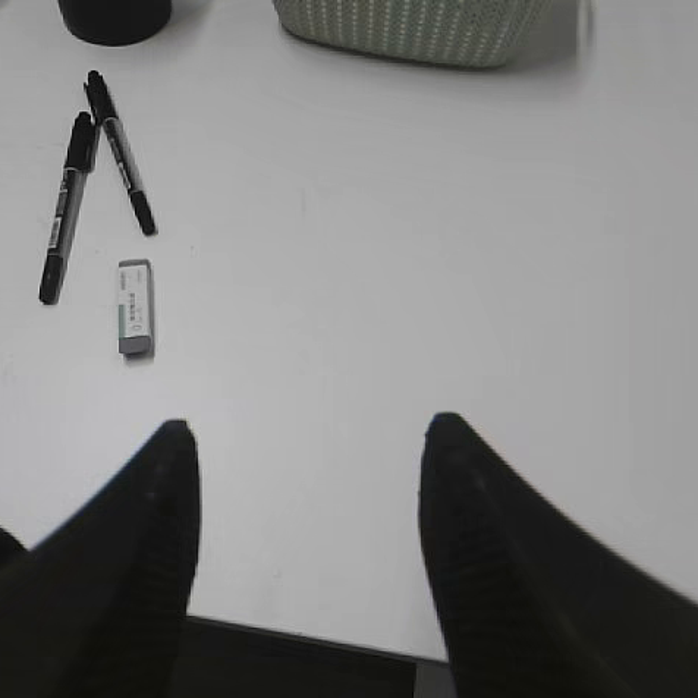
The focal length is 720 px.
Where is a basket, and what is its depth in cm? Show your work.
Pixel: (453, 32)
Opposite edges: (292, 33), (528, 33)
Apparent span = 528 - 292 = 236 px
Physical span ≈ 15.2 cm
Distance from the camera = focal length * physical span / apparent span = 720 * 15.2 / 236 = 46.4 cm
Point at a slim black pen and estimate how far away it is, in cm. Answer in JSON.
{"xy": [78, 164], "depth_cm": 41.6}
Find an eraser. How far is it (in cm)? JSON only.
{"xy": [134, 279], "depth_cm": 37.1}
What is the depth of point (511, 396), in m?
0.354
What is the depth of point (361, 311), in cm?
37.7
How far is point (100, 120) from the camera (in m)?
0.435
